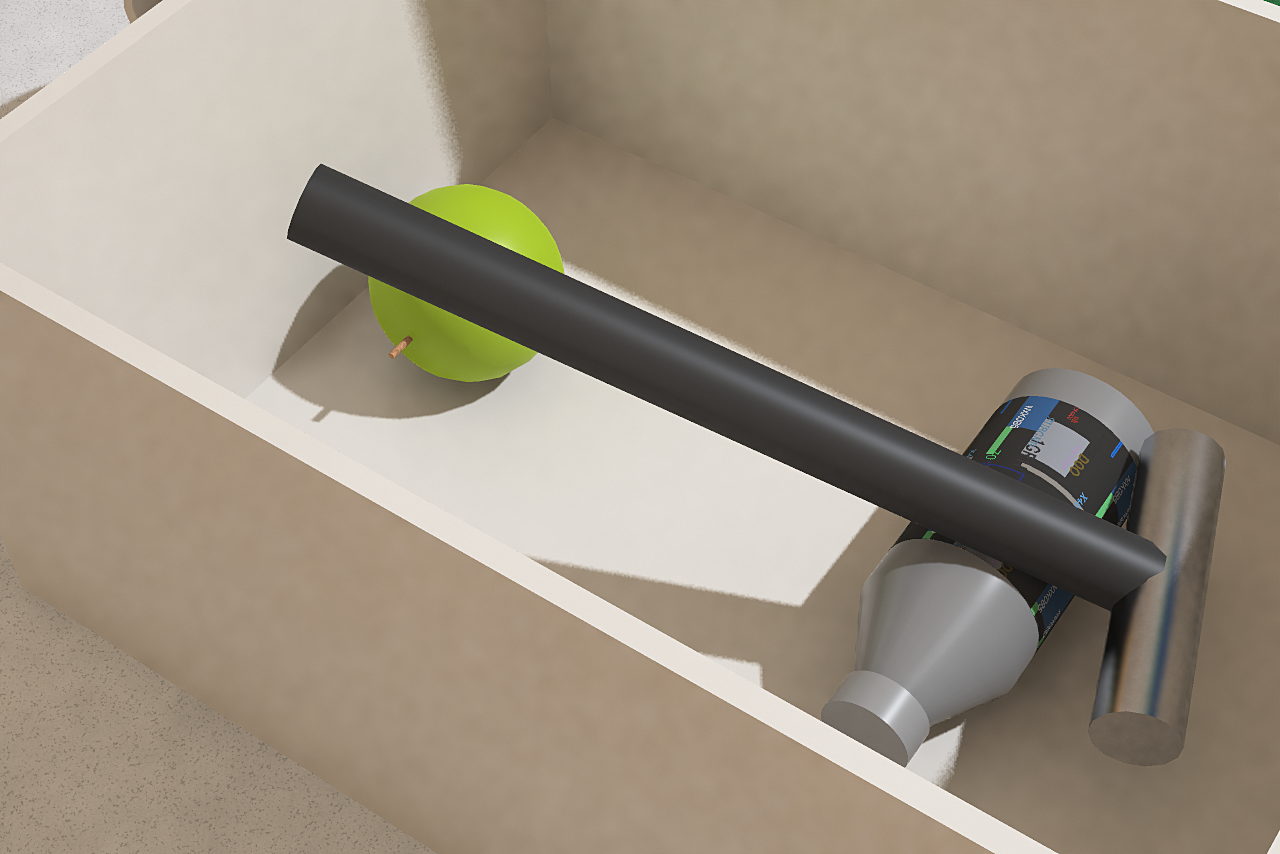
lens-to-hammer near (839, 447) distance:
59.0 centimetres
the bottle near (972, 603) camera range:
59.7 centimetres
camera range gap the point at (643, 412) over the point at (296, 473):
22.5 centimetres
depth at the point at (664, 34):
75.5 centimetres
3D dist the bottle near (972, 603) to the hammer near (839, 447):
6.2 centimetres
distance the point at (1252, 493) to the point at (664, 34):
27.3 centimetres
